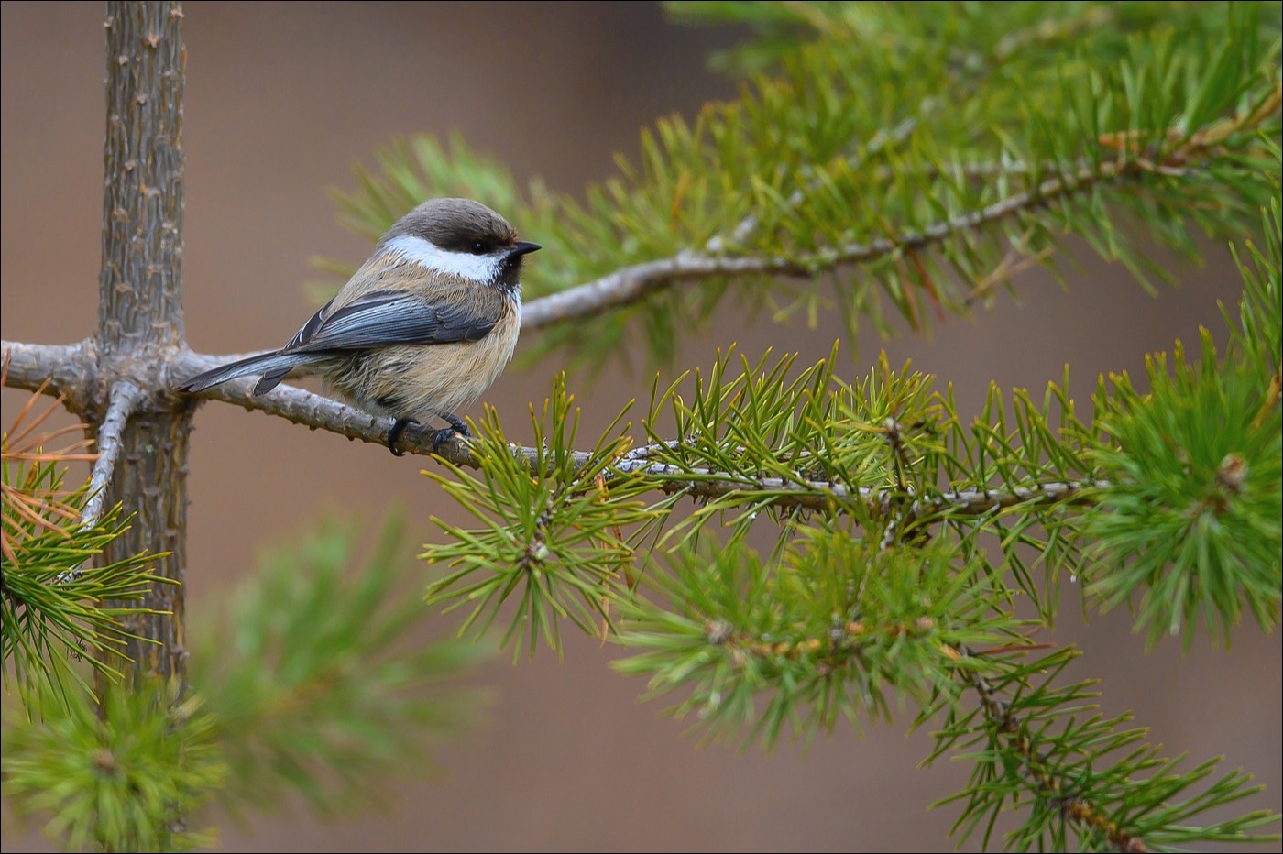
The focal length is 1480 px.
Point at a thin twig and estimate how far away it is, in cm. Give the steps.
Location: (109, 445)
Edge pixels: (86, 527), (128, 379)
Apparent size = sqrt((128 - 86)^2 + (527 - 379)^2) = 154 px
True size ≈ 4.6 cm
Depth = focal length * true size / apparent size = 1480 * 4.6 / 154 = 44.2 cm
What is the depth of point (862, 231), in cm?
54.3
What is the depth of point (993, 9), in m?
0.618
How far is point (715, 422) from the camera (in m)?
0.410
